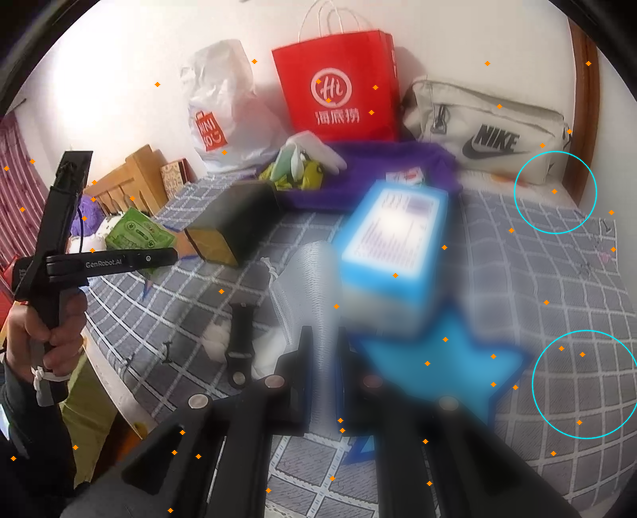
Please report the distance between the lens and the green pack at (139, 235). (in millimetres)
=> 200 millimetres
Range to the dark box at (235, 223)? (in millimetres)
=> 276 millimetres
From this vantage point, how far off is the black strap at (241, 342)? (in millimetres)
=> 214 millimetres
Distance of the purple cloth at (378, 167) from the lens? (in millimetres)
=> 417 millimetres
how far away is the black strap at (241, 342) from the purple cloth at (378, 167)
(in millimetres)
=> 374 millimetres
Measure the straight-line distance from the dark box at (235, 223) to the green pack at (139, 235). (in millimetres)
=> 117 millimetres
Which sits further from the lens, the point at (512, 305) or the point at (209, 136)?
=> the point at (209, 136)
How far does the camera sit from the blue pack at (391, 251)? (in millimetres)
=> 192 millimetres
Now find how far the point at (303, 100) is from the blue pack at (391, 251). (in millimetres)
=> 429 millimetres
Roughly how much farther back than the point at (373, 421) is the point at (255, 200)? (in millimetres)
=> 239 millimetres
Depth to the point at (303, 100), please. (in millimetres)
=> 428 millimetres
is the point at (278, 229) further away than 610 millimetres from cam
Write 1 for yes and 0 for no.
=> 0
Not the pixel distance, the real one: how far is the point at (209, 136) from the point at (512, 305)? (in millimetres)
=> 626 millimetres
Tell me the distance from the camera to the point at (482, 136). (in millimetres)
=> 326 millimetres
